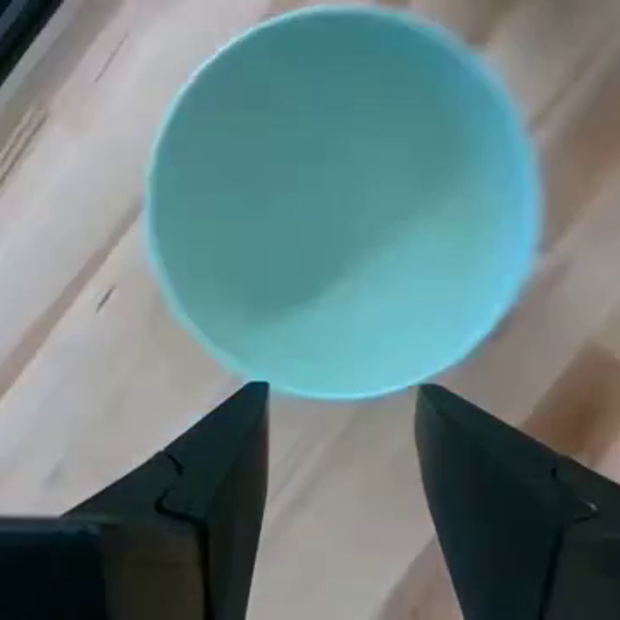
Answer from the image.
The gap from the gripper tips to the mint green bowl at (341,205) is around 19 centimetres.
